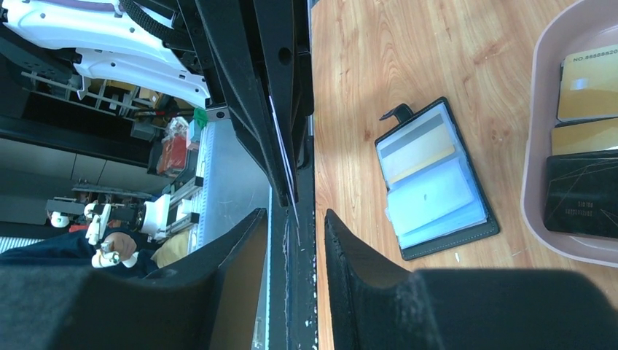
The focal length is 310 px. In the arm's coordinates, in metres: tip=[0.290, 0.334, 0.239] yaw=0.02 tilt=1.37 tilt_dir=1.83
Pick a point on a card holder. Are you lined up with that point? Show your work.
Card holder: at (471, 233)
Spot straight below the gripper: (487, 256)
Gap right in the picture ≈ -0.009 m
Gap up in the picture ≈ 0.021 m
Picture right, in the arm's axes = (cos(yaw), sin(yaw)) = (cos(0.02), sin(0.02)) = (1.000, 0.020)
Picture up, in the arm's axes = (-sin(yaw), cos(yaw)) = (-0.020, 1.000)
Move = gap right × picture right + gap up × picture up = -0.009 × (1.000, 0.020) + 0.021 × (-0.020, 1.000) = (-0.009, 0.021) m
New position = tip + move = (0.290, 0.334) + (-0.009, 0.021) = (0.281, 0.355) m
Distance to move = √((-0.009)² + 0.021²) = 0.023 m
Lined up (within 0.02 m)? 0.023 ≥ 0.02, so no
